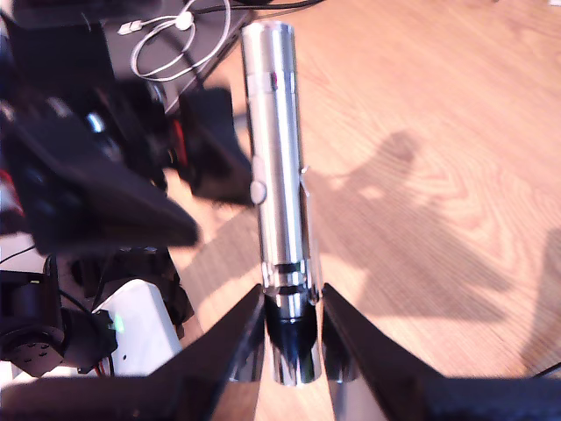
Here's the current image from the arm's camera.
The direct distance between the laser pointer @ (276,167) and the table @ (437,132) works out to 0.33 m.
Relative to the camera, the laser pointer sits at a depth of 0.12 m.
